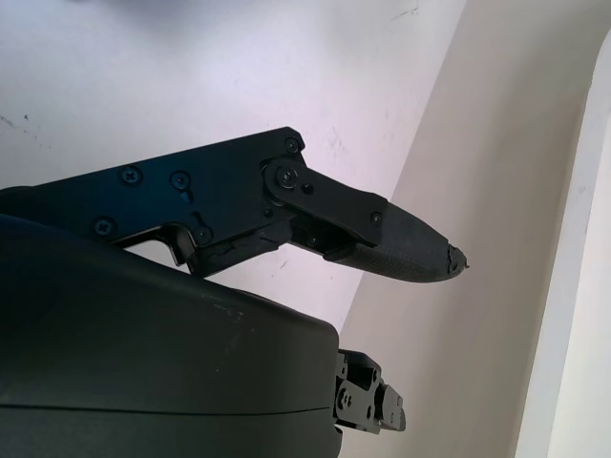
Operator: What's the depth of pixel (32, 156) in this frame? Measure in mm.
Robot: 172 millimetres.
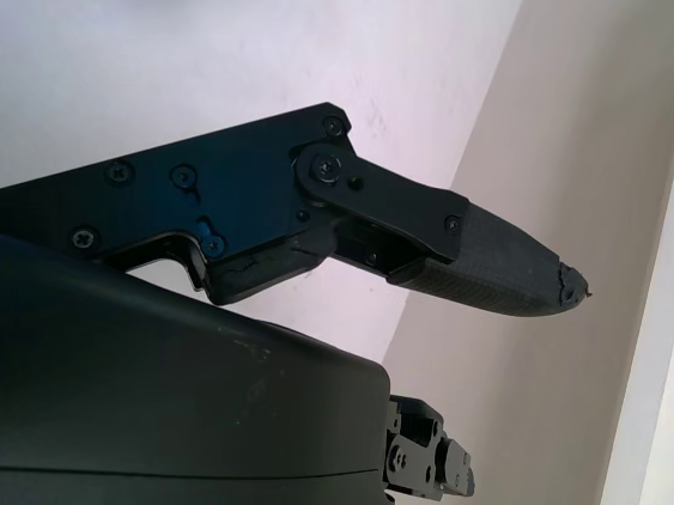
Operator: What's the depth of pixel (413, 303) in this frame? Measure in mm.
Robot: 465 millimetres.
